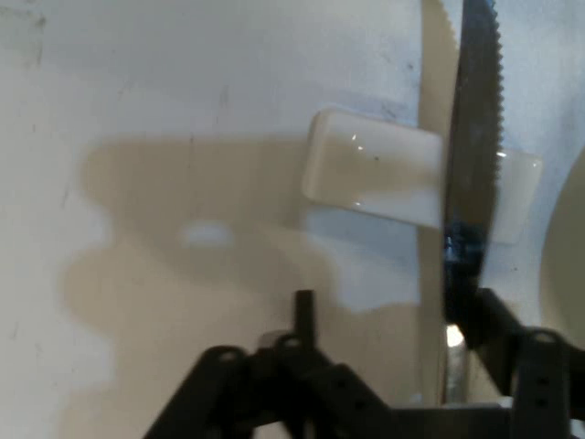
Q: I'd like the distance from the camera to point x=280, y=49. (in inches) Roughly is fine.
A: 8 inches, roughly.
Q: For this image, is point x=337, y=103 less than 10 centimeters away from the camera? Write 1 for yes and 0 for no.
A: 0
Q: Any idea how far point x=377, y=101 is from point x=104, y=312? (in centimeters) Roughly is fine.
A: Just about 13 centimeters.
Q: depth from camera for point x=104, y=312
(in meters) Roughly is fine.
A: Close to 0.22 meters.
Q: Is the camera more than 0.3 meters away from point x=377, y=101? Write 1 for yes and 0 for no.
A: 0
